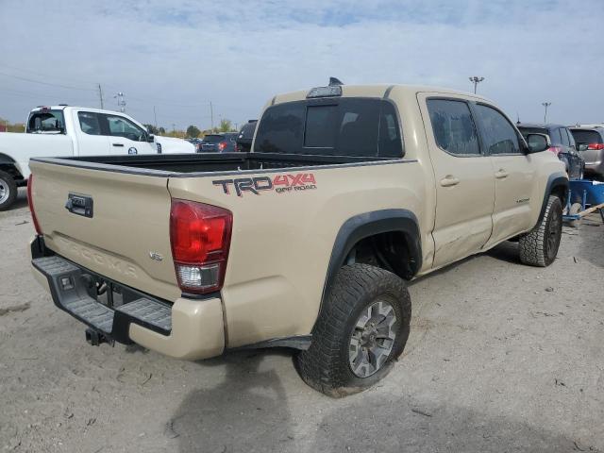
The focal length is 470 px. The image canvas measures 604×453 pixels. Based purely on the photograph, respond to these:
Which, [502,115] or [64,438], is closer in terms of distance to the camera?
[64,438]

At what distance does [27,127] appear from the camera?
1020cm

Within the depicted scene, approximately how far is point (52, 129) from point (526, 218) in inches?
352

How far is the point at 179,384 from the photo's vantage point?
298 cm

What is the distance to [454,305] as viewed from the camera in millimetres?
4309

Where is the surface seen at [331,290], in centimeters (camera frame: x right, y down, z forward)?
(17, 36, 269)

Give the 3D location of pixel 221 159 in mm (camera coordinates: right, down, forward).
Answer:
(-756, -633, 4438)

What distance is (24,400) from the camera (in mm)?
2766

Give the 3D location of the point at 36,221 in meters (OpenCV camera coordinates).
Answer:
(-1.78, -0.03, 3.16)

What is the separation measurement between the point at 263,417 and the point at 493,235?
8.94 ft

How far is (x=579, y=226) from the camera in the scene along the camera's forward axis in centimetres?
793

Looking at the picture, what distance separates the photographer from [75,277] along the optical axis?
283 centimetres

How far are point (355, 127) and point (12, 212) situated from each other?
7.84m

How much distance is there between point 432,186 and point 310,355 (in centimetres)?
149

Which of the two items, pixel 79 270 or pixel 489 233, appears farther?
pixel 489 233

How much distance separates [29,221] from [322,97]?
630 centimetres

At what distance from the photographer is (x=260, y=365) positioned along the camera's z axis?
3.21m

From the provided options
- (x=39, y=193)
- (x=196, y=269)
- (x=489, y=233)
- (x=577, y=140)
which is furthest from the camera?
(x=577, y=140)

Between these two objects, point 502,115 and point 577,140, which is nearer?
point 502,115

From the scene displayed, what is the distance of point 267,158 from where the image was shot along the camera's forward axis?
14.1ft

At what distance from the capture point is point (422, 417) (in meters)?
2.66

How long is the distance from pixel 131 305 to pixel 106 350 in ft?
4.01

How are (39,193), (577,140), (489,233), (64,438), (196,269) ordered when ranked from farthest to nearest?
1. (577,140)
2. (489,233)
3. (39,193)
4. (64,438)
5. (196,269)
